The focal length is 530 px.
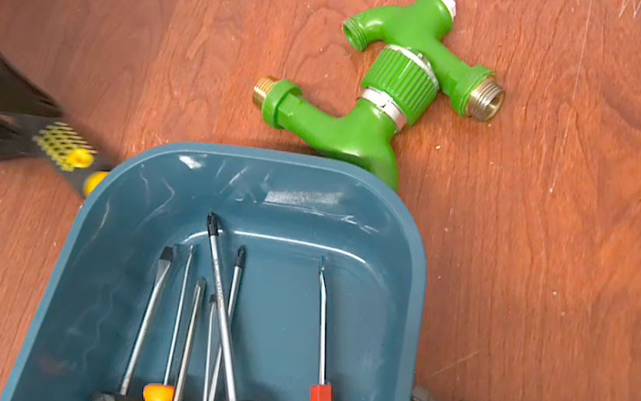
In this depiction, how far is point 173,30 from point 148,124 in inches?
2.95

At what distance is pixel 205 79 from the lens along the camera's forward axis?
0.359m

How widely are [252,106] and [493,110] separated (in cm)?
14.7

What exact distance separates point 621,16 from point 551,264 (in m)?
0.157

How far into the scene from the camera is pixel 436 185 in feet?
0.959

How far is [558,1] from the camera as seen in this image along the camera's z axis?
1.095ft

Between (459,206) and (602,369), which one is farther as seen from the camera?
(459,206)

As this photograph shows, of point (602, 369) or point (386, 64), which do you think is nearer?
point (602, 369)

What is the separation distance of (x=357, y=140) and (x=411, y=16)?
8.2cm

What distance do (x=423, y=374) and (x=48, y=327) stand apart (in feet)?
0.569

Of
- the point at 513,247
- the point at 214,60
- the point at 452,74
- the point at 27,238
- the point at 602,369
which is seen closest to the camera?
the point at 602,369

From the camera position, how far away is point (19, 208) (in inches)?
13.39

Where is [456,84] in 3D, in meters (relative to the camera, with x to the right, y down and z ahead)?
(0.073, -0.057, 0.291)

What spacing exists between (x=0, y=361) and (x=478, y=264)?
0.271m

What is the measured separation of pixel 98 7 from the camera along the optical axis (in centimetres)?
40.9

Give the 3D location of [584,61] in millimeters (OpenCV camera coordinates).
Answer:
(152, -74, 311)

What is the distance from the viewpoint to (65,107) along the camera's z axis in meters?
0.370

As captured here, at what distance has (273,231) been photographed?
0.959ft

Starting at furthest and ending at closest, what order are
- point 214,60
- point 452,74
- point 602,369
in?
1. point 214,60
2. point 452,74
3. point 602,369

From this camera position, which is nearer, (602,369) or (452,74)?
(602,369)

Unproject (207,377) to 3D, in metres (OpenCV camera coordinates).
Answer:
(-0.057, 0.084, 0.259)

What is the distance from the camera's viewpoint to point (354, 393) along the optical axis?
0.818ft

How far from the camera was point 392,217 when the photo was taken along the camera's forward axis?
22.0cm
